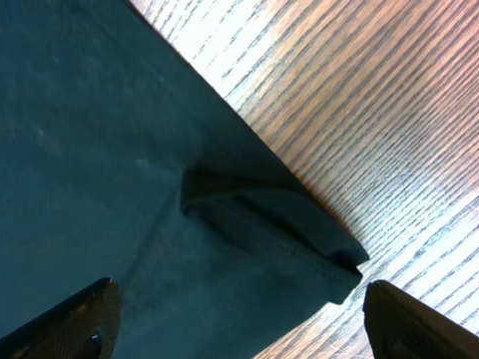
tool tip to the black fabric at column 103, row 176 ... 13.3 centimetres
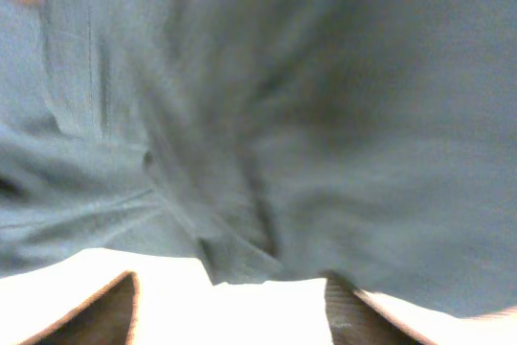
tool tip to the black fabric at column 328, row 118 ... 9.4 centimetres
